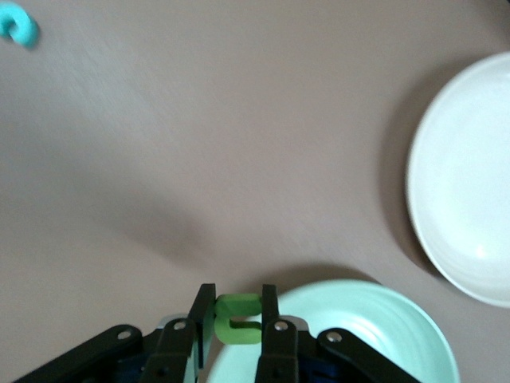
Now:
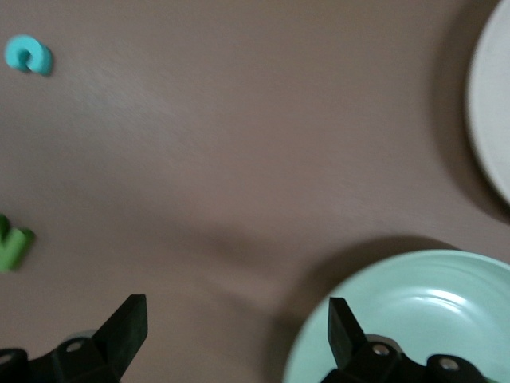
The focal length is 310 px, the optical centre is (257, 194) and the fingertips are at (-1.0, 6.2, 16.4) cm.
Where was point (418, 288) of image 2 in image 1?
[344, 313]
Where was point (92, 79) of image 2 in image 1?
[76, 63]
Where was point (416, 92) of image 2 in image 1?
[371, 143]
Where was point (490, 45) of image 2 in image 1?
[434, 119]
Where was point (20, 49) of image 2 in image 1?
[6, 17]
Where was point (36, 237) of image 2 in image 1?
out of view
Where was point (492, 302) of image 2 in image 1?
[402, 337]
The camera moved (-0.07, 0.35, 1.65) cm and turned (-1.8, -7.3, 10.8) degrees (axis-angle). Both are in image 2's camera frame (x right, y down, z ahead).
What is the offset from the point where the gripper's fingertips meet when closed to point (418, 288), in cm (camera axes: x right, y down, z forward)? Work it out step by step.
In image 1: (344, 313)
Lens distortion: small, but the point shifts too little to triangulate reliably
Estimated depth ≈ 21.4 cm
Right of the camera ≈ 11.3 cm
Down from the camera ≈ 6.5 cm
Offset = (right, down, depth) − fingertips = (11.3, 6.5, 21.4) − (-1.0, 6.2, 16.4) = (12.3, 0.3, 5.0) cm
Between the fingers? no
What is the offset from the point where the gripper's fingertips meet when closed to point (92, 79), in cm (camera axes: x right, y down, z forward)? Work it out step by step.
In image 1: (76, 63)
Lens distortion: small
Without the rotation = (76, 63) rotated by (1.8, 7.3, -10.8) degrees = (103, 92)
Shift in y = 92 − 79 = 13 px
Pixels from centre = 92 − 194 = -102 px
Depth = (focal length × move down − pixels from centre × move ahead) ÷ shift = (310 × 0.35 − (-102) × 1.65) ÷ 13 = (108.5 − (-168.3)) ÷ 13 = 276.8 ÷ 13 = 21.3 cm
Right of the camera ≈ -11.6 cm
Down from the camera ≈ -8.0 cm
Offset = (right, down, depth) − fingertips = (-11.6, -8.0, 21.3) − (-1.0, 6.2, 16.4) = (-10.6, -14.2, 4.9) cm
Between the fingers? no
